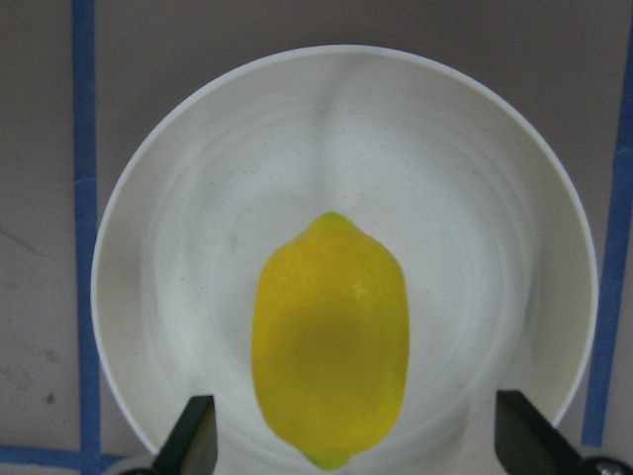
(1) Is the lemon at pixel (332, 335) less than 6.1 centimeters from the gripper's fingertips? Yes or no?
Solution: yes
